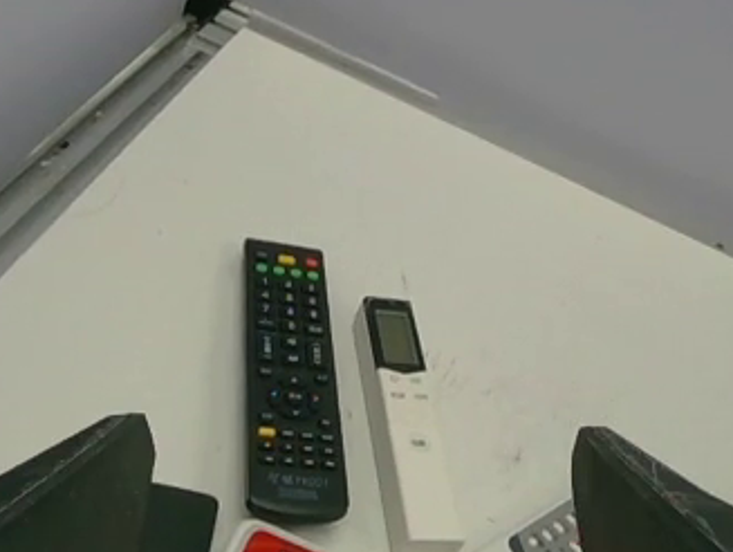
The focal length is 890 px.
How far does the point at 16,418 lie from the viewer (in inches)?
15.90

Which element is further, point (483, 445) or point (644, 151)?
point (644, 151)

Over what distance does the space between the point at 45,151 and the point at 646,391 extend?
0.406 m

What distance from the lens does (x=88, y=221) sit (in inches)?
19.90

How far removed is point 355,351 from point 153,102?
25.2 cm

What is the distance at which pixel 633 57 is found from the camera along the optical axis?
25.83 inches

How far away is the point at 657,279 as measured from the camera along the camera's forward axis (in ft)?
2.083

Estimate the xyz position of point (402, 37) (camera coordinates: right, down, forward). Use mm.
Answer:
(29, -187, 708)

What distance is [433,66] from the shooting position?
2.346 feet

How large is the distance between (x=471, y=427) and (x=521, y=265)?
153mm

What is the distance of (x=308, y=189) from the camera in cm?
58.4

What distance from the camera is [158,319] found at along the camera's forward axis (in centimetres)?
46.9

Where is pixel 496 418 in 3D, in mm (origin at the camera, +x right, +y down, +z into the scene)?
(74, 81, 492)

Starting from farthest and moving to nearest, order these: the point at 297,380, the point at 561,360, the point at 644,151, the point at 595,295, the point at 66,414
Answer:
1. the point at 644,151
2. the point at 595,295
3. the point at 561,360
4. the point at 297,380
5. the point at 66,414

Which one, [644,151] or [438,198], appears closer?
[438,198]

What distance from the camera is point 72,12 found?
561 millimetres

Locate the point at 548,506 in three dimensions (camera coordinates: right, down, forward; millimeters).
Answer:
(96, 121, 456)

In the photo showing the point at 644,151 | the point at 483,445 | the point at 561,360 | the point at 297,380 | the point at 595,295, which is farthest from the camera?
the point at 644,151

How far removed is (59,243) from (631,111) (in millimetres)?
433

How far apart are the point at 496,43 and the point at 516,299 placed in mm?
224

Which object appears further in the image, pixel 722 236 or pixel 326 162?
pixel 722 236

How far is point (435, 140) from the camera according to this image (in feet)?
2.204

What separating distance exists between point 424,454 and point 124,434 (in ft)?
1.010
